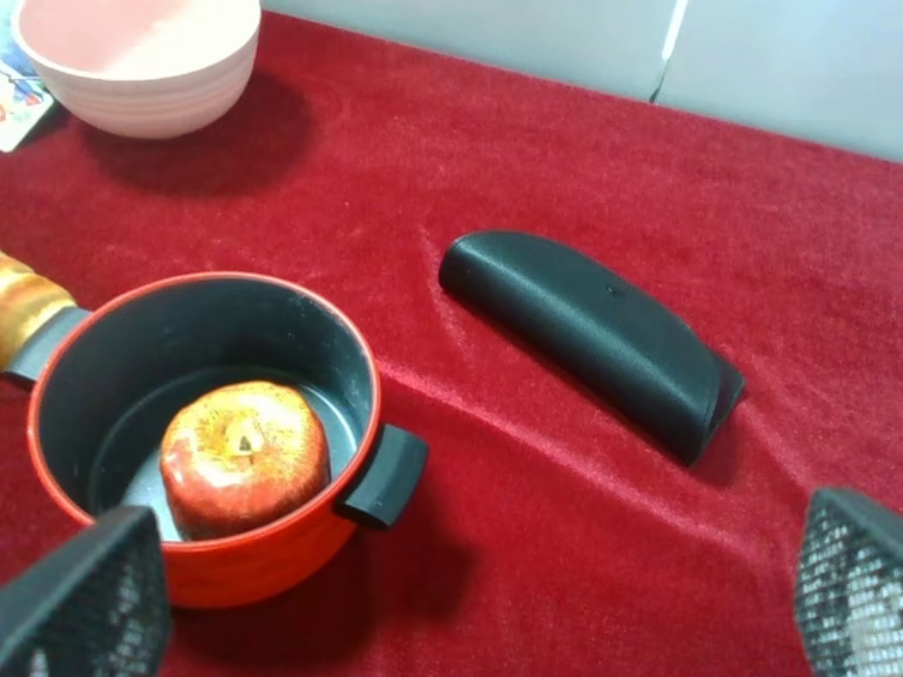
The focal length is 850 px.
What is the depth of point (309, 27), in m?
0.676
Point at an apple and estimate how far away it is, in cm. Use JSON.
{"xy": [243, 454], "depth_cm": 34.8}
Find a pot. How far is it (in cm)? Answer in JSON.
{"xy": [270, 557], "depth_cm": 34.5}
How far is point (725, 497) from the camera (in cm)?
43.1
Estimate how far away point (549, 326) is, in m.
0.461
